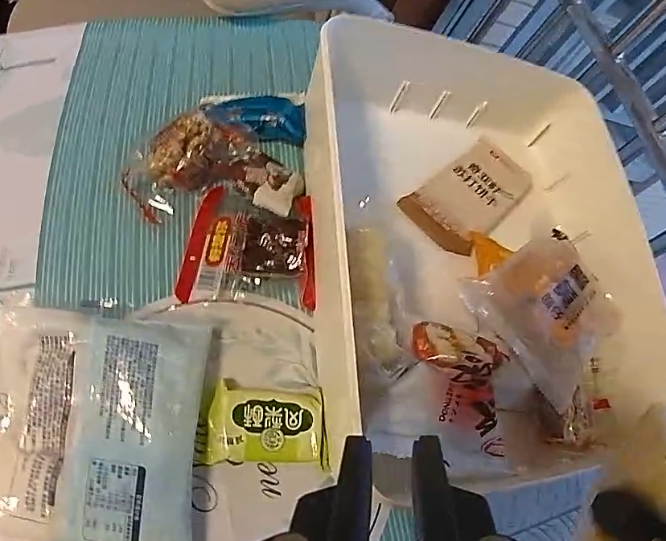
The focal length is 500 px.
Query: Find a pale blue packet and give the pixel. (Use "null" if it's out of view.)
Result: [116, 427]
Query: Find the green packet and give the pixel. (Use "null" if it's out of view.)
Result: [269, 427]
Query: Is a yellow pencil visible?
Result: No.
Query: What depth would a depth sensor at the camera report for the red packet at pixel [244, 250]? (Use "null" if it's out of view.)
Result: 30.9 cm.
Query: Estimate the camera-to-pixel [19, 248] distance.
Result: 28.3 cm.
